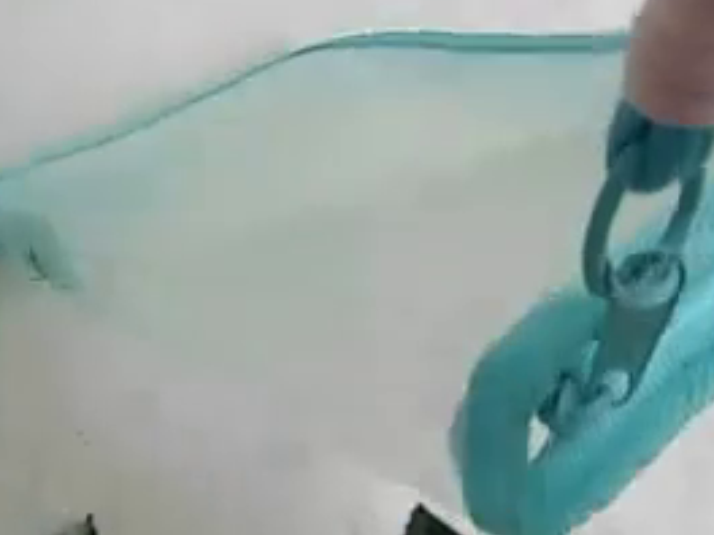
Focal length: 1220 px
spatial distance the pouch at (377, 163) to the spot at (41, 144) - 98 millimeters
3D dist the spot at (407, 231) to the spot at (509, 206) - 31 millimeters
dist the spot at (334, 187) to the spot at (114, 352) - 81 millimeters
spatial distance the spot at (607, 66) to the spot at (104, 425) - 186 millimeters
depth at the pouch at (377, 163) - 364 millimeters
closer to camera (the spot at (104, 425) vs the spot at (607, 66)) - The spot at (104, 425)
